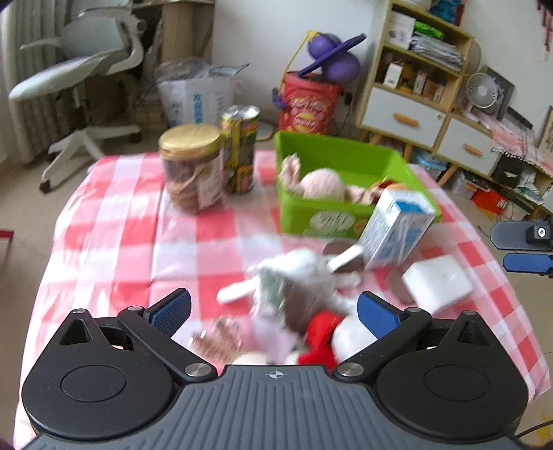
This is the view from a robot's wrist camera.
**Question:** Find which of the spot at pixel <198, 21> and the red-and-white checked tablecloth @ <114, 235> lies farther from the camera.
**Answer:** spot at pixel <198, 21>

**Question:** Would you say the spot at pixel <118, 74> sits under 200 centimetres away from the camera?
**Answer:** yes

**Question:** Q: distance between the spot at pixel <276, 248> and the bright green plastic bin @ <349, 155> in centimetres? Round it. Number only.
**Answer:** 26

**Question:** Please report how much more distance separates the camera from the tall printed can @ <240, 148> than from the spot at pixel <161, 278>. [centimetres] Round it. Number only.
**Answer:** 7

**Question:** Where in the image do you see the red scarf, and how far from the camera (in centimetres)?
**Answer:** <325, 340>, 21 centimetres

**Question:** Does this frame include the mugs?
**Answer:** no

